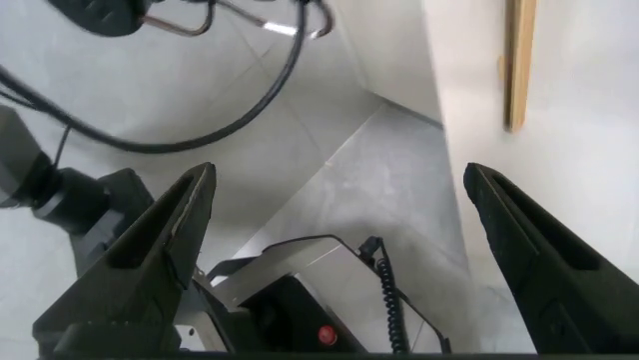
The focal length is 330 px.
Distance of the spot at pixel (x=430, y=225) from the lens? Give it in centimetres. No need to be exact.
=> 80 cm
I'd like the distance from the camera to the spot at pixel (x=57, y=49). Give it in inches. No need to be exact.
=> 20 in
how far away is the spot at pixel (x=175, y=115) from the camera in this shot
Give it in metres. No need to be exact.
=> 0.67 m
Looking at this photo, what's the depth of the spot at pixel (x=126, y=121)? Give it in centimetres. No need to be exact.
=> 62 cm
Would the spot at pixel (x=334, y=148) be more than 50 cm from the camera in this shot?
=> yes
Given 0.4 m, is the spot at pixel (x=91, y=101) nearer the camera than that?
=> no
